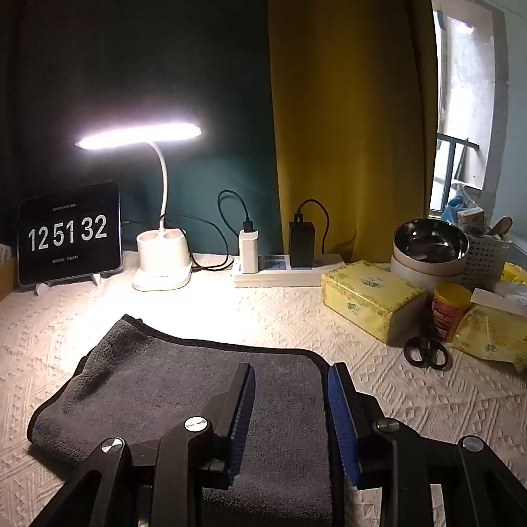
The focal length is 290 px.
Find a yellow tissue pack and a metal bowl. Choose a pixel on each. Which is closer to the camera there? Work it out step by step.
Yellow tissue pack: pixel (383, 304), depth ~ 32.9 cm
Metal bowl: pixel (430, 246), depth ~ 40.0 cm
Comparison: 32.9 < 40.0
Answer: yellow tissue pack
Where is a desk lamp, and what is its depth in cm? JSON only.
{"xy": [164, 250], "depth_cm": 45.0}
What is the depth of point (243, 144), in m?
0.415
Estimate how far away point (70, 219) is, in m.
0.417
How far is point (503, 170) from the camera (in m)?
1.585
